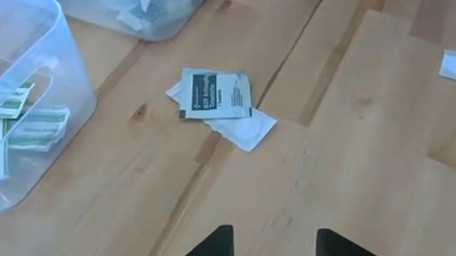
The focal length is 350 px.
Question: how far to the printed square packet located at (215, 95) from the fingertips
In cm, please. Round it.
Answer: 20 centimetres

